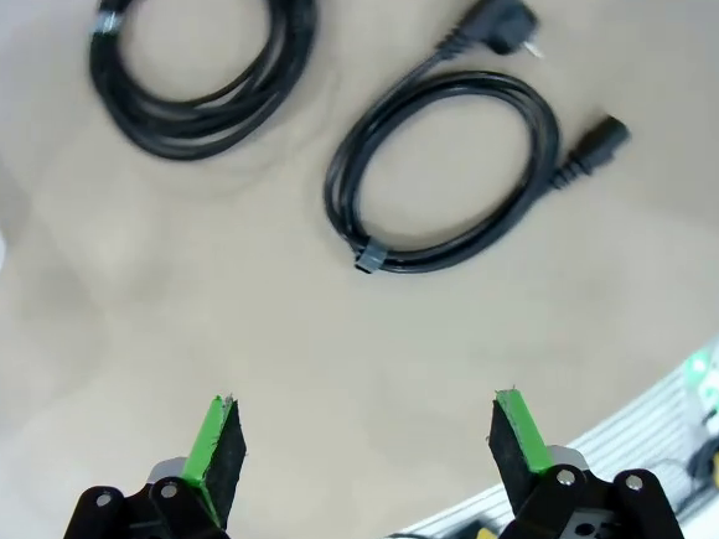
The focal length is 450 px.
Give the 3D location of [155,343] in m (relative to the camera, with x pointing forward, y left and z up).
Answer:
(0.286, 0.141, -0.050)

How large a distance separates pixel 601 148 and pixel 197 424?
342mm

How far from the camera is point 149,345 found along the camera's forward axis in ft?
0.938

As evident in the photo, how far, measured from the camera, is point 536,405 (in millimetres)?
335

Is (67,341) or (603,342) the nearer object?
(67,341)

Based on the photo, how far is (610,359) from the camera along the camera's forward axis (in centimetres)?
33.0

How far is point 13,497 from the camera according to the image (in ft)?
1.072

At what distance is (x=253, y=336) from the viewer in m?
0.291

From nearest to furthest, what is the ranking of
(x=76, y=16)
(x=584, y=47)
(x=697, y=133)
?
(x=76, y=16), (x=584, y=47), (x=697, y=133)

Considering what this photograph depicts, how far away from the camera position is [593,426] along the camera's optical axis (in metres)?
0.352

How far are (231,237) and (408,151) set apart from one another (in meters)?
0.119

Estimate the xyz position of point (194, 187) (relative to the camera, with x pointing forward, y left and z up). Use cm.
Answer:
(25.6, 10.0, 5.0)

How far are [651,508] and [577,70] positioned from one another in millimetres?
270

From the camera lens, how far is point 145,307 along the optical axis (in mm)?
277

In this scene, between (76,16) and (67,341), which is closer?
(76,16)

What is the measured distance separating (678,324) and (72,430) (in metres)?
0.531

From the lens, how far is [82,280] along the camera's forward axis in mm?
266
